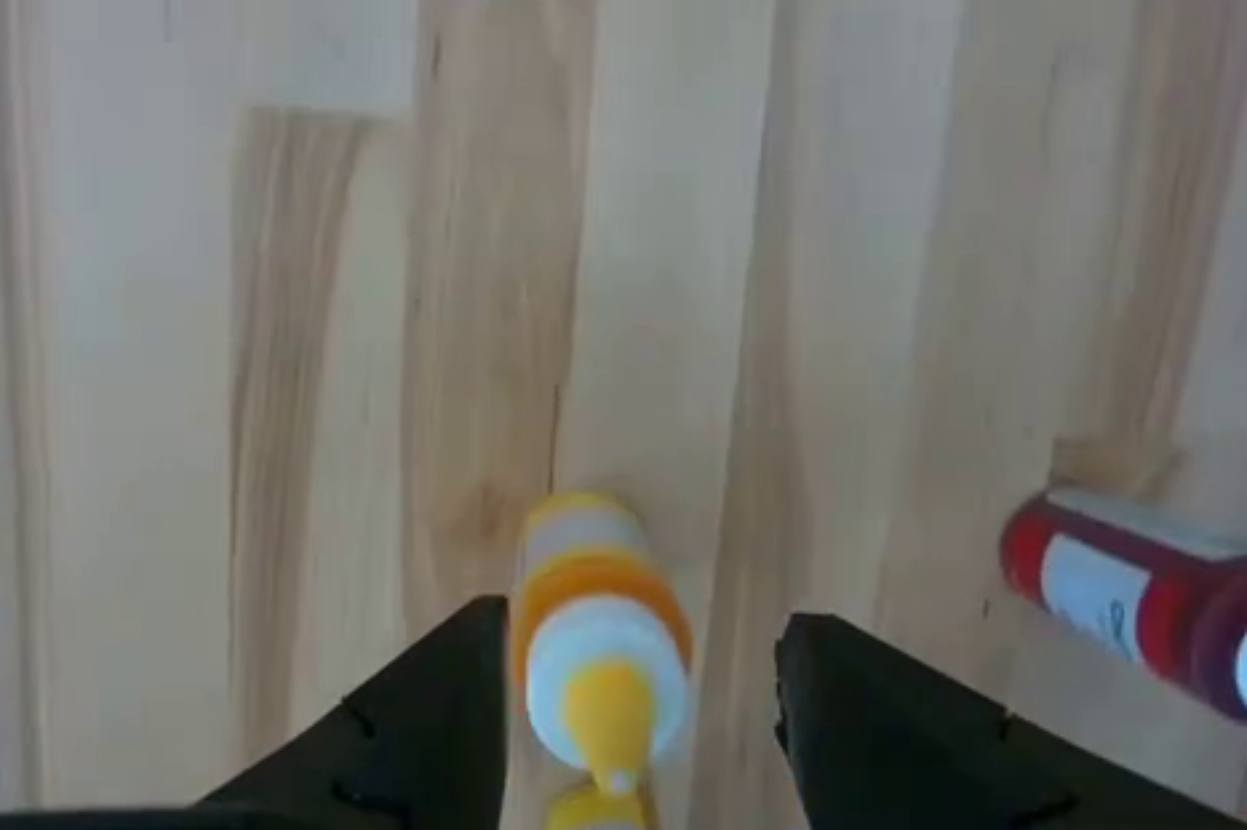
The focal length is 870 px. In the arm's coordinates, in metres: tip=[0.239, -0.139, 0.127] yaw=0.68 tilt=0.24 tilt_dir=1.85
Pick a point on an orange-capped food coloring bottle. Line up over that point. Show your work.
Orange-capped food coloring bottle: pixel (602, 639)
Where the gripper would land: (603, 554)
Offset right in the picture ≈ -0.003 m
Offset up in the picture ≈ -0.010 m
Picture right, in the arm's axes = (cos(yaw), sin(yaw)) = (cos(0.68), sin(0.68)) = (0.778, 0.629)
Picture up, in the arm's axes = (-sin(yaw), cos(yaw)) = (-0.629, 0.778)
Move = offset right · picture right + offset up · picture up = -0.003 · (0.778, 0.629) + (-0.010) · (-0.629, 0.778) = (0.004, -0.010) m
New position = tip + move = (0.239, -0.139) + (0.004, -0.010) = (0.243, -0.149) m
Length of the move = √(0.004² + (-0.010)²) = 0.011 m
Lined up to begin with (within 0.02 m)? 0.011 < 0.02, so yes
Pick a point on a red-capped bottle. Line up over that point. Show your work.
Red-capped bottle: pixel (1213, 609)
Where the gripper would land: (603, 554)
Offset right in the picture ≈ 0.119 m
Offset up in the picture ≈ -0.012 m
Picture right, in the arm's axes = (cos(yaw), sin(yaw)) = (cos(0.68), sin(0.68)) = (0.778, 0.629)
Picture up, in the arm's axes = (-sin(yaw), cos(yaw)) = (-0.629, 0.778)
Move = offset right · picture right + offset up · picture up = 0.119 · (0.778, 0.629) + (-0.012) · (-0.629, 0.778) = (0.100, 0.066) m
New position = tip + move = (0.239, -0.139) + (0.100, 0.066) = (0.339, -0.073) m
Length of the move = √(0.100² + 0.066²) = 0.120 m
Lined up to begin with (within 0.02 m)? 0.120 ≥ 0.02, so no
